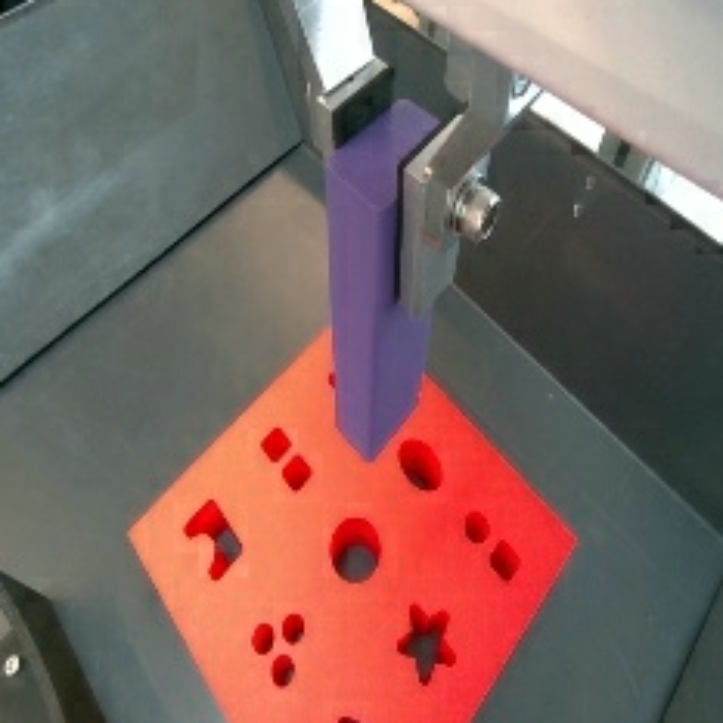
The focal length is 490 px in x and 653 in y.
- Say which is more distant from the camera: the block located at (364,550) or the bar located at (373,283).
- The block is deeper.
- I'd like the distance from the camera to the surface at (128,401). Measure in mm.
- 445 mm, roughly.
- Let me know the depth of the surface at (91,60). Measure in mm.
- It's 455 mm away.
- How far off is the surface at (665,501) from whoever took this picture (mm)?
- About 403 mm from the camera.
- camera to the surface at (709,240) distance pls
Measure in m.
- It's about 0.330 m away.
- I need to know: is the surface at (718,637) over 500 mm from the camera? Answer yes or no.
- no
